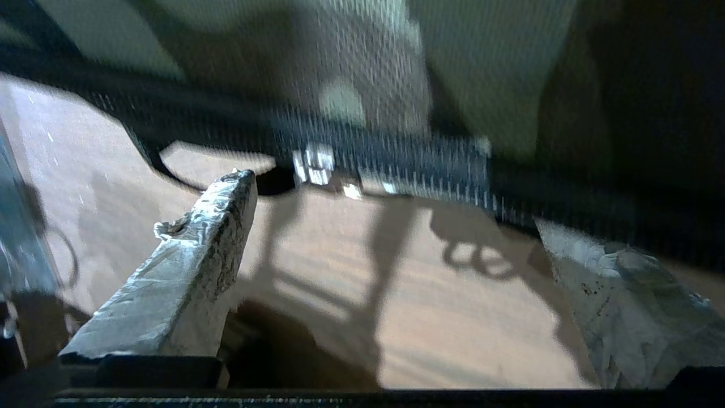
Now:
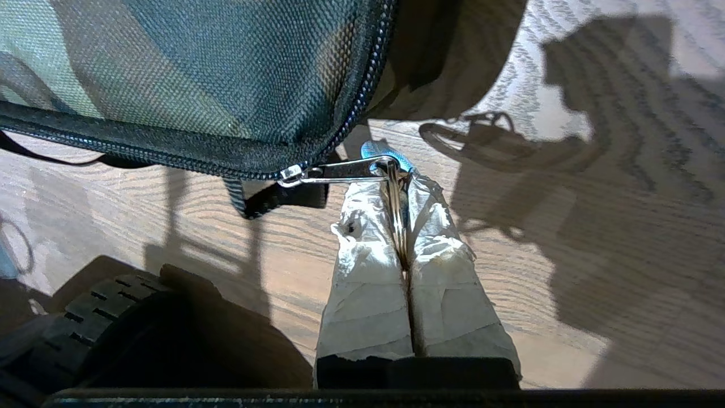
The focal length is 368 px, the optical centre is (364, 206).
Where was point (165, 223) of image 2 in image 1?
[258, 253]
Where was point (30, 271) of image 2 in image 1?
[72, 286]
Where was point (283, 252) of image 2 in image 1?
[417, 304]
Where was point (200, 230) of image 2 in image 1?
[304, 265]
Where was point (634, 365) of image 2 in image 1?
out of view
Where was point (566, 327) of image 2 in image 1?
out of view
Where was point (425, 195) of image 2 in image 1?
moved
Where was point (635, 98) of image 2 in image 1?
out of view
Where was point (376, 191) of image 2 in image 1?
moved
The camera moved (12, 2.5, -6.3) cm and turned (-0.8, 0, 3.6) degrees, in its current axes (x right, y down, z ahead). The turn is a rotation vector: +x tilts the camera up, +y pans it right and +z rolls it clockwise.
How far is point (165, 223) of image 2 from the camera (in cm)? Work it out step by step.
Same point in image 1: (258, 253)
Lens distortion: small
Without the rotation = (258, 253) rotated by (0.8, 0, -3.6) degrees = (261, 254)
Parallax in x = 261 - 165 = 96 px
Pixels from centre = 261 - 364 = -103 px
Depth = (focal length * move right - pixels from centre * move ahead) / parallax = (368 * 12 - (-103) * (-6.3)) / 96 = (4416 - 648.9) / 96 = 3767.1 / 96 = 39.2 cm
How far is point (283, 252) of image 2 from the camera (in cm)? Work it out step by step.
Same point in image 1: (417, 304)
Lens distortion: small
Without the rotation = (417, 304) rotated by (0.8, 0, -3.6) degrees = (423, 295)
Parallax in x = 423 - 283 = 140 px
Pixels from centre = 423 - 364 = 59 px
Depth = (focal length * move right - pixels from centre * move ahead) / parallax = (368 * 12 - 59 * (-6.3)) / 140 = (4416 - (-371.7)) / 140 = 4787.7 / 140 = 34.2 cm
